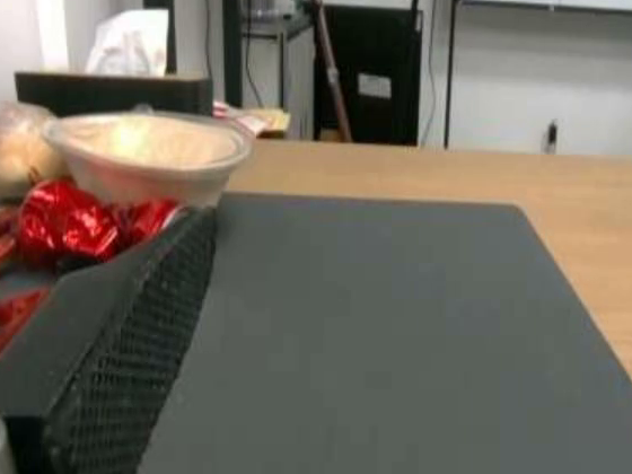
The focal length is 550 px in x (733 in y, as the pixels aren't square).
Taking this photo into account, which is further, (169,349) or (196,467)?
(196,467)

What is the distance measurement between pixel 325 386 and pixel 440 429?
7.3 cm

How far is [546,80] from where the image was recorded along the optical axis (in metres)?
2.877

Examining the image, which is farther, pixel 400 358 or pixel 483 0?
pixel 483 0

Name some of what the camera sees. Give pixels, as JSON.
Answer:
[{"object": "beige bowl", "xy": [146, 151]}]

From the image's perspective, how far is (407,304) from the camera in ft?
1.389

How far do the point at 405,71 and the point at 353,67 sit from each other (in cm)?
27.4

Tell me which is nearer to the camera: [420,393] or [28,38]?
[420,393]

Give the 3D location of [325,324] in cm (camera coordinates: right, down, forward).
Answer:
(0.8, 4.7, 39.8)

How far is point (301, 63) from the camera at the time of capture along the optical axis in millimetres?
2837

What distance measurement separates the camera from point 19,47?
33.07 inches

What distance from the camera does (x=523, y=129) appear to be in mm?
2962

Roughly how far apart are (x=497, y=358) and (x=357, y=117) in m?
2.643

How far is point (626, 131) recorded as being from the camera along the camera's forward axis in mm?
2903

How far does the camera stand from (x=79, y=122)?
0.575m

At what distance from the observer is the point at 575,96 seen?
9.461 feet

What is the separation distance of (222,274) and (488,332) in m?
0.213

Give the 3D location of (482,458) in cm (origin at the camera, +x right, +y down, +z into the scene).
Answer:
(8.8, 8.9, 28.5)
